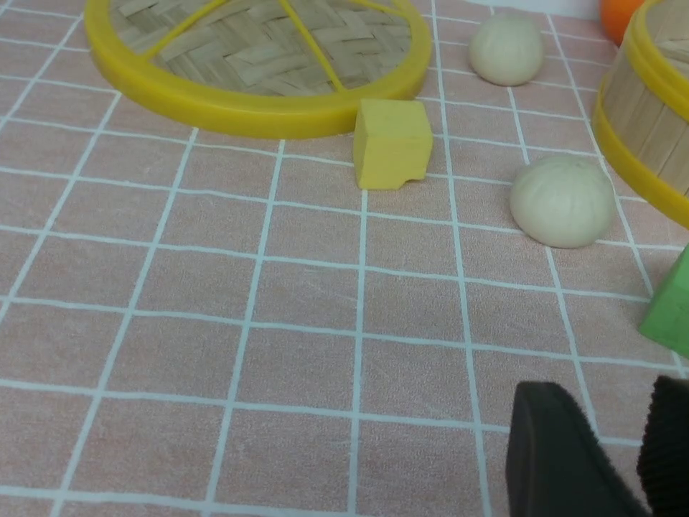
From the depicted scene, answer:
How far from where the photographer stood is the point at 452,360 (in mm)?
279

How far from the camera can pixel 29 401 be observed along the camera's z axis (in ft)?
0.787

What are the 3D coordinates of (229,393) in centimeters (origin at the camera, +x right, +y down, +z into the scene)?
(-4.5, 5.3, 25.3)

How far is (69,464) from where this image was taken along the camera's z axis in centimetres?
22.5

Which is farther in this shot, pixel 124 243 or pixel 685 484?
pixel 124 243

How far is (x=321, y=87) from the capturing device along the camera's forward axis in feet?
1.263

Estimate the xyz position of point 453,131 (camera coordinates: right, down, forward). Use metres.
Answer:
(0.068, -0.079, 0.403)

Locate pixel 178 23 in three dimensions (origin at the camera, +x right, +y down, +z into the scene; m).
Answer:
(-0.100, -0.142, 0.397)

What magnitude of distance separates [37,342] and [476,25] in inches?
15.63

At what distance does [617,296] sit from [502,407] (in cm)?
9.8

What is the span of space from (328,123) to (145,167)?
105 millimetres

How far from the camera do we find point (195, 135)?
1.205 ft

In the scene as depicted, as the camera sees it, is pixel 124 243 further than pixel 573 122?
No

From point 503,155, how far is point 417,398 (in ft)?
0.615

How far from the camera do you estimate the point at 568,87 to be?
45.7cm

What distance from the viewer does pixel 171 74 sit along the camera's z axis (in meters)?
0.375

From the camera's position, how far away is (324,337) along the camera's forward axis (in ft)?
0.914

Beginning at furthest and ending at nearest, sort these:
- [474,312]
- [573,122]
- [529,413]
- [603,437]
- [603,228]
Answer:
1. [573,122]
2. [603,228]
3. [474,312]
4. [603,437]
5. [529,413]

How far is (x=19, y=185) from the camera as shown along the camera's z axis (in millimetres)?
321

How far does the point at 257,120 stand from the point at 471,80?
165 mm

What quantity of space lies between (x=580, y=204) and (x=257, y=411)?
0.188 metres

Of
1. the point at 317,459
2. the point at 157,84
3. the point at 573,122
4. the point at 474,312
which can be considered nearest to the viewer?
the point at 317,459

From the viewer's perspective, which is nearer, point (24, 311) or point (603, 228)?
point (24, 311)
